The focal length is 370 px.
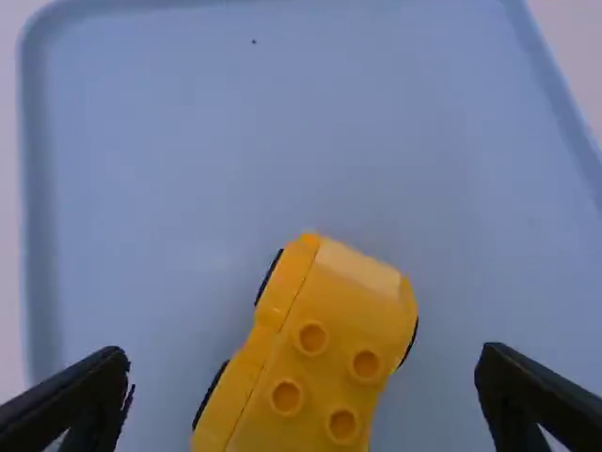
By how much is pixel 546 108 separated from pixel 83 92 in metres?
0.25

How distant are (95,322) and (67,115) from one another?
10.4cm

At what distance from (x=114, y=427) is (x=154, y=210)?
10.5 centimetres

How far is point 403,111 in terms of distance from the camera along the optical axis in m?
0.20

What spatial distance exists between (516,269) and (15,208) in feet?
0.80

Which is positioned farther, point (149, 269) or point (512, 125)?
point (512, 125)

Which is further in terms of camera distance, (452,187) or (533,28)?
(533,28)

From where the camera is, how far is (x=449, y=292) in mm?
174

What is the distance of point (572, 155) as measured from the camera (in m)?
0.20

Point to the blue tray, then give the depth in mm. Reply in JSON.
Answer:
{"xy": [189, 141], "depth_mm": 184}

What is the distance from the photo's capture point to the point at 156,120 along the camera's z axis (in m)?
0.19

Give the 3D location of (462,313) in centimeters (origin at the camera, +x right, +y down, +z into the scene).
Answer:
(7.5, 3.9, 17.1)

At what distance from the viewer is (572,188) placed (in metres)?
0.20

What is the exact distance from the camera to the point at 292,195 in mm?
181

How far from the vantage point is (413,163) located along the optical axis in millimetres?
192

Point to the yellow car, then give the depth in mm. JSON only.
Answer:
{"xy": [324, 378], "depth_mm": 112}

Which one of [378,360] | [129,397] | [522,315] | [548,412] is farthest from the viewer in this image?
[522,315]

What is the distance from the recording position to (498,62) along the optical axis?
0.704ft

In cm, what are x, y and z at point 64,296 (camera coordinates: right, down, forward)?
(-10.3, 2.9, 15.9)
